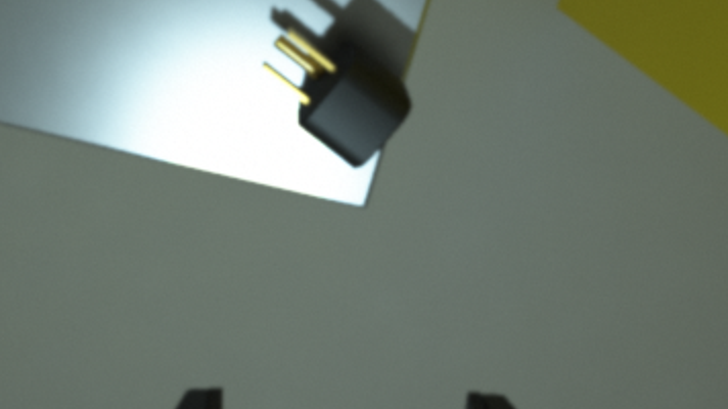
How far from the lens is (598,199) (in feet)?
3.87

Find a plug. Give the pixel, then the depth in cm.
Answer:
(344,99), 25.3 cm

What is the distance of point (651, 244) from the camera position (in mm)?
1212

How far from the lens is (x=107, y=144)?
0.945 feet

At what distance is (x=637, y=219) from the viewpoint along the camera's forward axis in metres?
1.20

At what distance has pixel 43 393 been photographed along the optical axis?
125.5cm

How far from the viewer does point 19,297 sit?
1.19 m

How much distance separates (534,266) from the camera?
1215 millimetres
